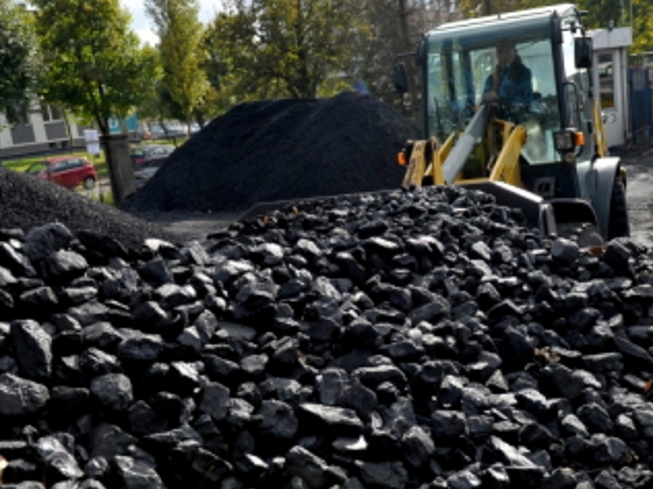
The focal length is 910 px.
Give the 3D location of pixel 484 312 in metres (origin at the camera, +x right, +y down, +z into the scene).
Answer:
(0.96, 0.42, 5.46)

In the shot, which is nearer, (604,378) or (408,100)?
(604,378)

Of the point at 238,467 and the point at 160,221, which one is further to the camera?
the point at 160,221

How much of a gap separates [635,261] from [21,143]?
172 feet

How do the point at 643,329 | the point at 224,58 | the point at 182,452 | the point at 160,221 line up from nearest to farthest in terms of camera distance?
1. the point at 182,452
2. the point at 643,329
3. the point at 160,221
4. the point at 224,58

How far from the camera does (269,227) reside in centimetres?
721

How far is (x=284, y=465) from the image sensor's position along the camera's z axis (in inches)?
149

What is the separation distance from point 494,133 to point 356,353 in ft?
15.8

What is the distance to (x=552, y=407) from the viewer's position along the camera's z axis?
446 cm

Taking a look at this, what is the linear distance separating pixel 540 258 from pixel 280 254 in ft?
6.60

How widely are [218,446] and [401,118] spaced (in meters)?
17.2

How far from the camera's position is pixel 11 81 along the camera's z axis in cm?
2442

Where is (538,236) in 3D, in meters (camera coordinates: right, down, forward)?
(1.70, -0.07, 7.13)

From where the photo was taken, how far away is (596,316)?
5.52 m

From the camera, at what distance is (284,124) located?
21.0m

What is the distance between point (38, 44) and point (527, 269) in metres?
22.3

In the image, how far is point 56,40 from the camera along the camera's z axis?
26.1 m

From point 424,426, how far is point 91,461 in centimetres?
146

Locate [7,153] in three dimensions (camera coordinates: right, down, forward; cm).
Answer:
(-1790, -514, 5336)

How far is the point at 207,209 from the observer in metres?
19.4

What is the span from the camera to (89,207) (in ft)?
34.1

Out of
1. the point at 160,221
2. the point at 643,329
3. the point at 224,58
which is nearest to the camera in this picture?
the point at 643,329

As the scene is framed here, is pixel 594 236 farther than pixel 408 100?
No
